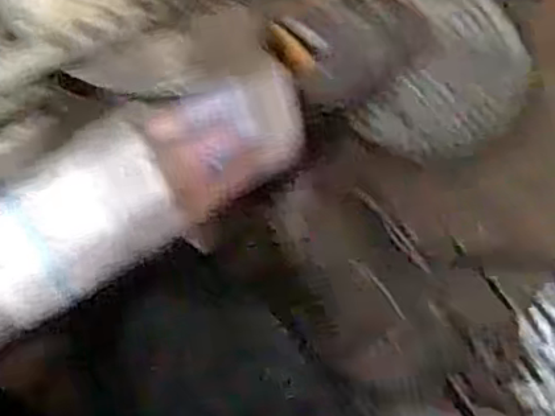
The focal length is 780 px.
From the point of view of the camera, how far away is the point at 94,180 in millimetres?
563

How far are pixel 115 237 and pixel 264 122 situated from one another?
0.488ft

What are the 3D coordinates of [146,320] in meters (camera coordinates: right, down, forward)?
(-0.106, 0.090, 0.629)

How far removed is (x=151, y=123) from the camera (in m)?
0.575

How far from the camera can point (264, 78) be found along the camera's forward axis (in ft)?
2.011

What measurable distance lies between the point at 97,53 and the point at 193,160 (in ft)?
0.476

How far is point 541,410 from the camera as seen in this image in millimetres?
680

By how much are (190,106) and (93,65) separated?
0.111m

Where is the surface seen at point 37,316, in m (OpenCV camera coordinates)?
(-0.178, 0.082, 0.568)

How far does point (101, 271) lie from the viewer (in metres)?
0.590

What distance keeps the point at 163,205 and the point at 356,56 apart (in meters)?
0.211

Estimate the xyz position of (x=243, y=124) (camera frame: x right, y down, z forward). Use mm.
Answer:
(-28, -65, 615)

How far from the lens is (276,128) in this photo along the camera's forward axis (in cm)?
64.1

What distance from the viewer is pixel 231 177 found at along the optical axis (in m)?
0.634

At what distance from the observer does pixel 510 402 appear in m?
0.688

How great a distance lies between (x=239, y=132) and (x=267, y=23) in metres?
0.086

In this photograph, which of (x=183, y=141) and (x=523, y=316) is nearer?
(x=183, y=141)

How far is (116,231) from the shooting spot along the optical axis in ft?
1.924

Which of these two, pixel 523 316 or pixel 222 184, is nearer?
pixel 222 184

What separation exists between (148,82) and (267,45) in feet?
0.336
